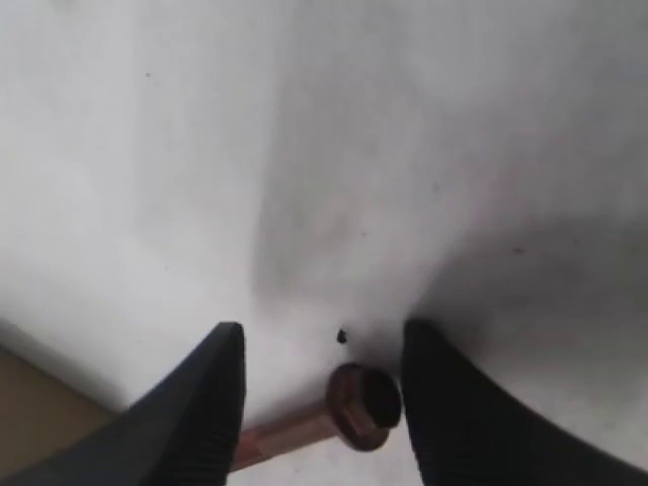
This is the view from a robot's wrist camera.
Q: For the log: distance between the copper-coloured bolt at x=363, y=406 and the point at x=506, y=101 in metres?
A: 0.072 m
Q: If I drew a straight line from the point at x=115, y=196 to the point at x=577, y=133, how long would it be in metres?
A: 0.117 m
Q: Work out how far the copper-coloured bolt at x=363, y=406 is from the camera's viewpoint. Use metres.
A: 0.114 m
